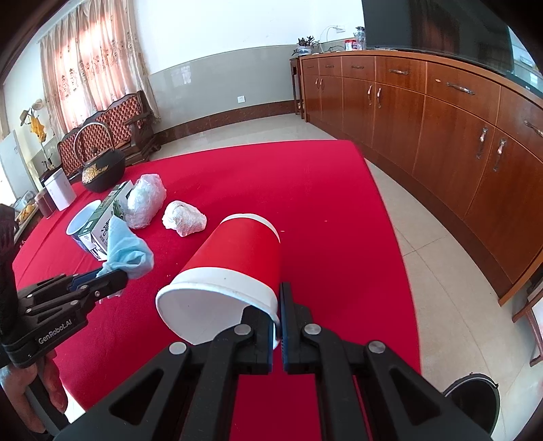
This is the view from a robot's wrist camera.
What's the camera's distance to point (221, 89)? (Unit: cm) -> 199.1cm from the camera.
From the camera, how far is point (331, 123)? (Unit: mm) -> Somewhere near 1539mm.
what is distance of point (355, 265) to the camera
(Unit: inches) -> It's about 6.8in away.
